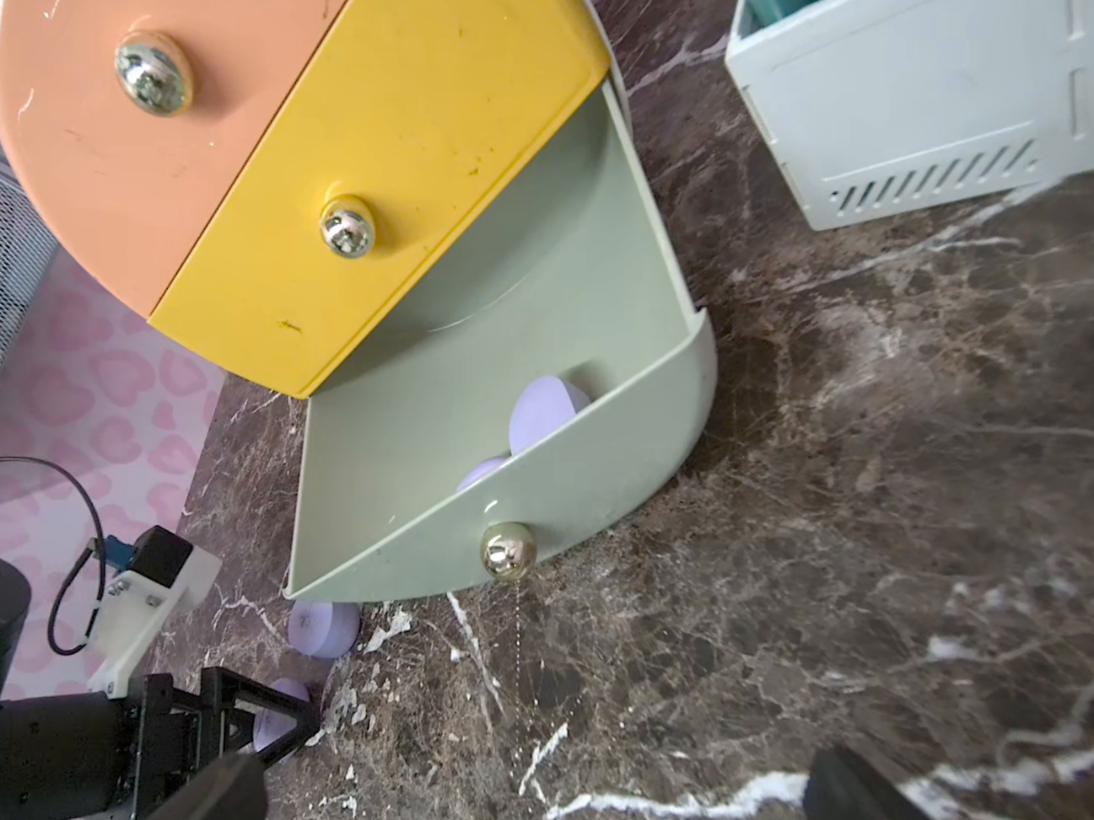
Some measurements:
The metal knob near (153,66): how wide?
Approximately 2.1 cm
